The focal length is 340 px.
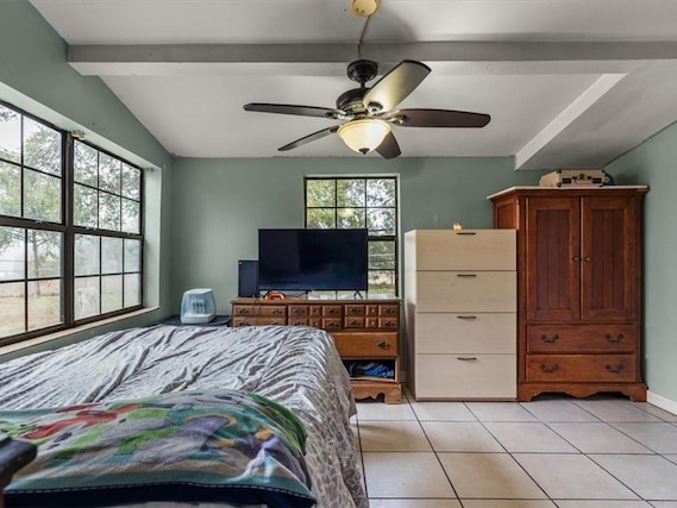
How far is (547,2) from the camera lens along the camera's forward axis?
69.2 inches

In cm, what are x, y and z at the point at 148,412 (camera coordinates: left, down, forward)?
(40, 33, 70)

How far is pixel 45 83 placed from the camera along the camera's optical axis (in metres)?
1.84

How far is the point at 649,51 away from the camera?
2035 mm

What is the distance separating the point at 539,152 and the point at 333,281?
7.06ft

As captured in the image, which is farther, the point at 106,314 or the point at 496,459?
the point at 106,314

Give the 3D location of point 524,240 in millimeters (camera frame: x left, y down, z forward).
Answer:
(-1560, -110, 2973)

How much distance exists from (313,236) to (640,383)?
3.02 m

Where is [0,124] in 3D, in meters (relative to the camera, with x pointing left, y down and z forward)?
(1.81, -0.69, 1.75)

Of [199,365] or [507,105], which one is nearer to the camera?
[199,365]

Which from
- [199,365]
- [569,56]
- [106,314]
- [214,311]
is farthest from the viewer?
[214,311]

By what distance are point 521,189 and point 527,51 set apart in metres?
1.20

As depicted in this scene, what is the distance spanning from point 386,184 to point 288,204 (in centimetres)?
103

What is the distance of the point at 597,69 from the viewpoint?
211cm

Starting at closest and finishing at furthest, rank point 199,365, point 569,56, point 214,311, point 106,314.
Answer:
point 199,365, point 569,56, point 106,314, point 214,311

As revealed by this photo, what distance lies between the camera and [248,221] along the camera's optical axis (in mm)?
3403

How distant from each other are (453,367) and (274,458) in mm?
2605

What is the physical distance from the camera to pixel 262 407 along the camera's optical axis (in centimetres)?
84

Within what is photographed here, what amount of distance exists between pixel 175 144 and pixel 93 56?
1180 mm

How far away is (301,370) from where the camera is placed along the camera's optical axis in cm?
133

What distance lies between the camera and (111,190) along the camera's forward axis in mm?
2694

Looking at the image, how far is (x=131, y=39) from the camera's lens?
194 cm

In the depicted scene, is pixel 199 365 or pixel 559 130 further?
pixel 559 130
